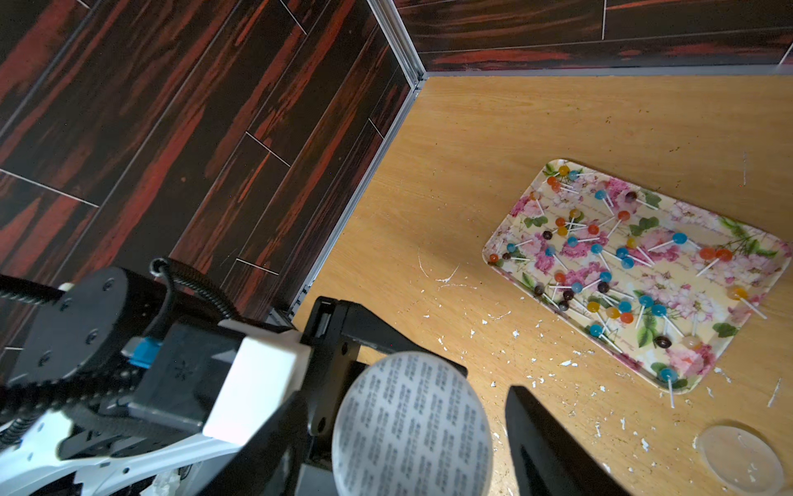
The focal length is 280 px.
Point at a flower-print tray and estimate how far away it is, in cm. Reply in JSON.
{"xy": [692, 295], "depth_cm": 34.5}
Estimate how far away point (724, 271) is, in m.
0.34
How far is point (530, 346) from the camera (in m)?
0.41
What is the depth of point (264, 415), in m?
0.09
